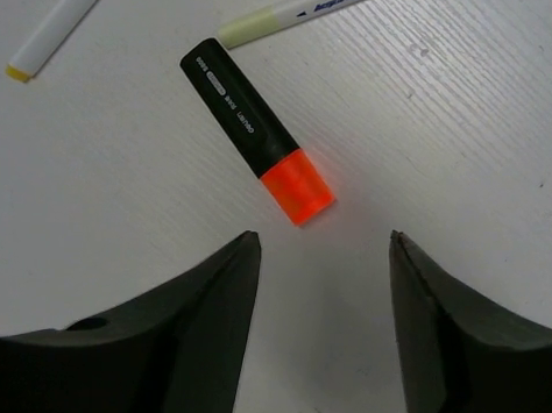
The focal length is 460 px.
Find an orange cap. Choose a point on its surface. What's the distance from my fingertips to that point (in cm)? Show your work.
Where the fingertips would meet: at (324, 242), depth ~ 14.9 cm
Orange cap: at (301, 191), depth ~ 23.2 cm
Forward = object depth - fingertip depth = 23.2 - 14.9 = 8.3 cm
Right of the fingertips ~ -1.5 cm
Down from the fingertips ~ -1.7 cm
Total distance = sqrt(forward**2 + right**2 + down**2) = sqrt(8.3**2 + (-1.5)**2 + (-1.7)**2) = 8.6 cm
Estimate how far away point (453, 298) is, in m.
0.09
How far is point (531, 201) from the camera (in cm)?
23.7
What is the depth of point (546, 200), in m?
0.24
